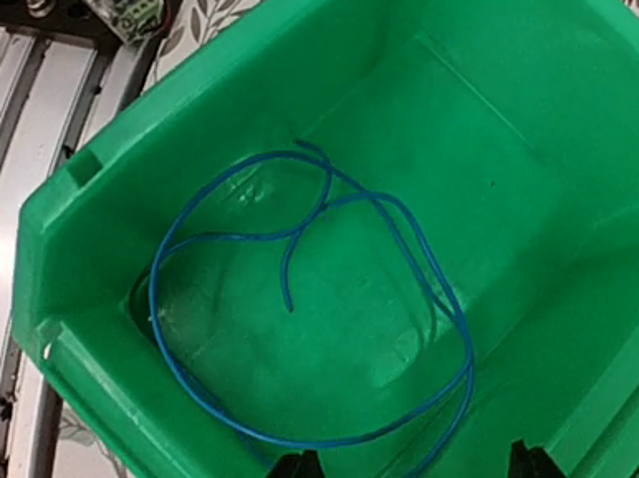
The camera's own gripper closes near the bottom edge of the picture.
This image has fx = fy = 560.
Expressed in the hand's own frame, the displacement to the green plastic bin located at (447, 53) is 1 centimetre right, 5 centimetres up and 14 centimetres forward.
